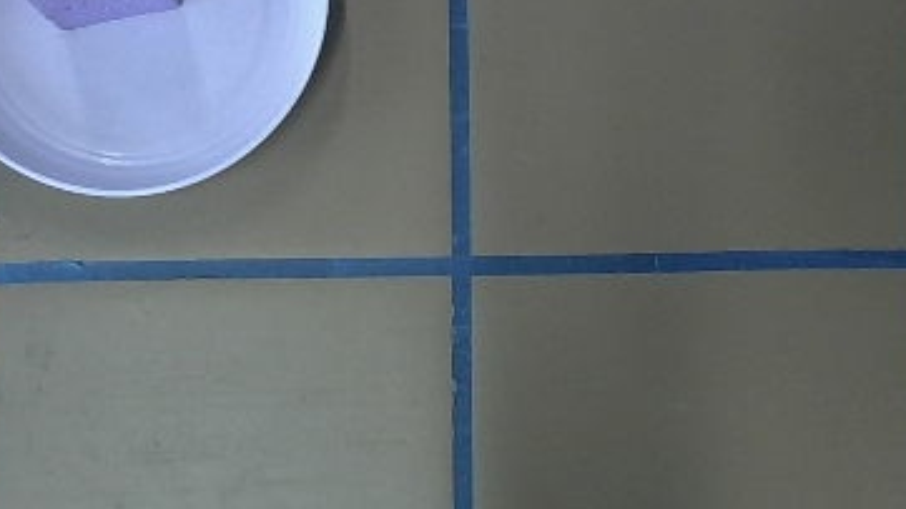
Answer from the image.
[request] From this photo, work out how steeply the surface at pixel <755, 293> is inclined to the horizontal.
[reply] 0°
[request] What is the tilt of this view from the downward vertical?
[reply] 2°
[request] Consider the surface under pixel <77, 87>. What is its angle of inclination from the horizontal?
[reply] 2°
